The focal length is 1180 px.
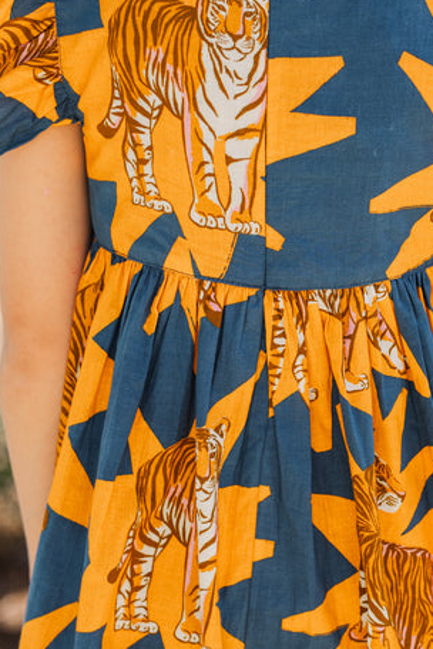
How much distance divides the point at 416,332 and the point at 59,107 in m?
0.48

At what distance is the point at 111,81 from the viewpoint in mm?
1303

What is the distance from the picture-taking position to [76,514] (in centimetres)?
144

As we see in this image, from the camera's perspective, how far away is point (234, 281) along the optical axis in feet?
4.35

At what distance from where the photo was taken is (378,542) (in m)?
1.35

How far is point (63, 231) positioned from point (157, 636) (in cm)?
49

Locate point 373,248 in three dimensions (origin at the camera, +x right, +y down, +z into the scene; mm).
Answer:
(174, -84, 1305)

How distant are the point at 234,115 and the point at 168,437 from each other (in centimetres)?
37

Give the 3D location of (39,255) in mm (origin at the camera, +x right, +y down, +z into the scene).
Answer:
(-207, -80, 1391)

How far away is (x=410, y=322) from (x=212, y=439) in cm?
26

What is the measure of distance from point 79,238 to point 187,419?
0.25 m

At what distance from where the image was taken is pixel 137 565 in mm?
1391

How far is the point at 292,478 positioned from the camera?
1.34m

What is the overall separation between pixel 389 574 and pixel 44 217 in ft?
1.89

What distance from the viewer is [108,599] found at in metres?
1.38

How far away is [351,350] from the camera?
4.36ft

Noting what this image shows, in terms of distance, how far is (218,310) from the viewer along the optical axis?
1.34 metres

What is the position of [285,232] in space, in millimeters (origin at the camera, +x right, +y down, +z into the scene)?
(76, -100, 1297)
